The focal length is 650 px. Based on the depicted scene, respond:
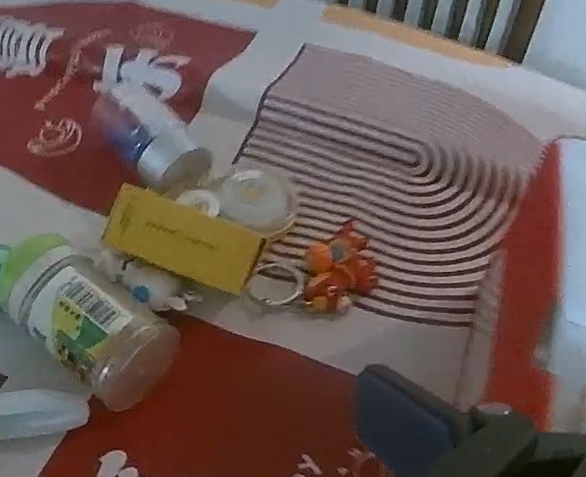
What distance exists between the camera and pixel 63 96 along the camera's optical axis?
0.404m

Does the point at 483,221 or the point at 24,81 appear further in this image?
the point at 24,81

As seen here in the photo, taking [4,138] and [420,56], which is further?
[420,56]

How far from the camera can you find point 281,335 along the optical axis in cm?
31.2

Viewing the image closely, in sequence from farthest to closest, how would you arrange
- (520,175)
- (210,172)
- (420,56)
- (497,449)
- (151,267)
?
1. (420,56)
2. (520,175)
3. (210,172)
4. (151,267)
5. (497,449)

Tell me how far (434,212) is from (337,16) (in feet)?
0.725

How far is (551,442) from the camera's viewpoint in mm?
88

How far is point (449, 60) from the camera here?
490 millimetres

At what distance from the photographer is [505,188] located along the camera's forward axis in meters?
0.387

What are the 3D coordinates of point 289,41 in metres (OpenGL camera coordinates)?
(0.001, 0.148, -0.479)

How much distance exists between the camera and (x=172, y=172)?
1.109 feet

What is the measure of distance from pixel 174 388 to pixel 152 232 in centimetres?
7.2

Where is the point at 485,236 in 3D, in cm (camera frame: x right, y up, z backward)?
(11.3, 0.1, -37.0)

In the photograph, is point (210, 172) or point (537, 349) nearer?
point (537, 349)

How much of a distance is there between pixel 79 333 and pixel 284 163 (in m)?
0.176

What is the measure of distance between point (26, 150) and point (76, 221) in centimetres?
6.5

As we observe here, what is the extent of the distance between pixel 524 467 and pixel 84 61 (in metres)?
0.407

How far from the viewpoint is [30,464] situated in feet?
0.824

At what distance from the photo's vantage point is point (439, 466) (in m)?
0.078

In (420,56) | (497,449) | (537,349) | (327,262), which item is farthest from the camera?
(420,56)

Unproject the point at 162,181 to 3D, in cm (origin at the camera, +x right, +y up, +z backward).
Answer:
(-6.8, 3.0, -33.7)

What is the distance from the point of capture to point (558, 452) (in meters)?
0.085

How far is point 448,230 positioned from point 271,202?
0.344 feet
